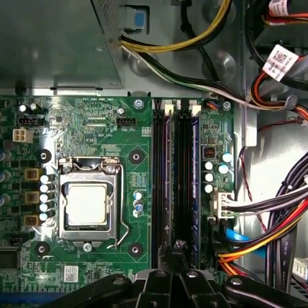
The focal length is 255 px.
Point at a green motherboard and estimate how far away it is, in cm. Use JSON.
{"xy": [99, 129], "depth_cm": 20.8}
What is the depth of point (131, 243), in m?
0.205
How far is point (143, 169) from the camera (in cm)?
20.7
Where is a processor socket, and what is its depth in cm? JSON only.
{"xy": [86, 203], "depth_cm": 20.0}
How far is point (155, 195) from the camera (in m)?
0.204
